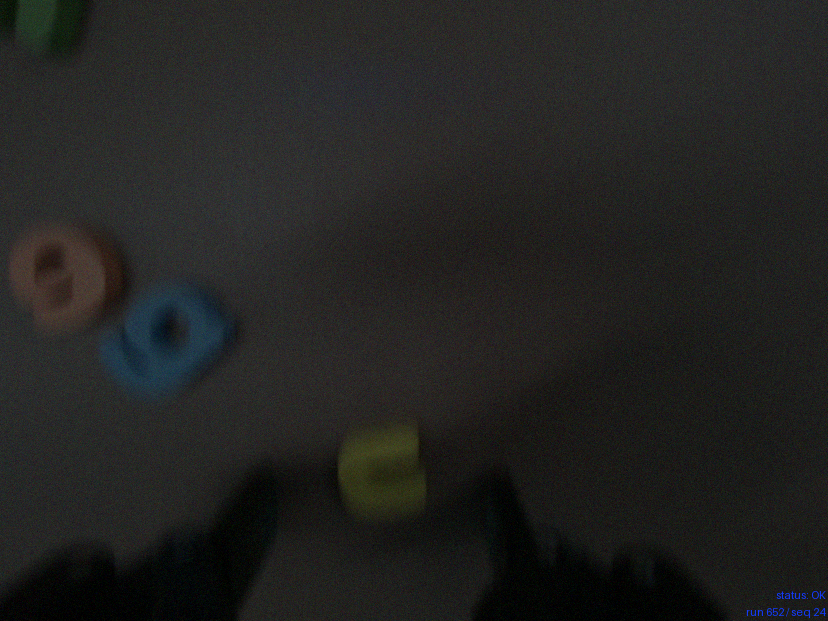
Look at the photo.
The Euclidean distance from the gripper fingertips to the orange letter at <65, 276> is 11.3 centimetres.
